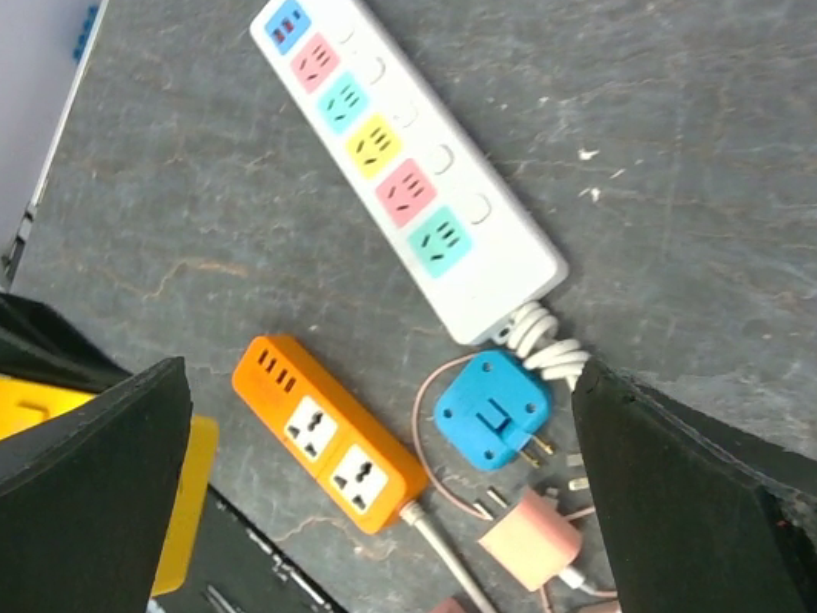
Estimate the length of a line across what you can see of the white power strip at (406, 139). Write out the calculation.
Real size: about 7.9 cm
Endpoints: (351, 183), (445, 109)
Apparent size = sqrt((445 - 351)^2 + (183 - 109)^2) = 120 px
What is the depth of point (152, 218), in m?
0.592
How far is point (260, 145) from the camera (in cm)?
53.3
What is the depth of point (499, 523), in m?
0.375
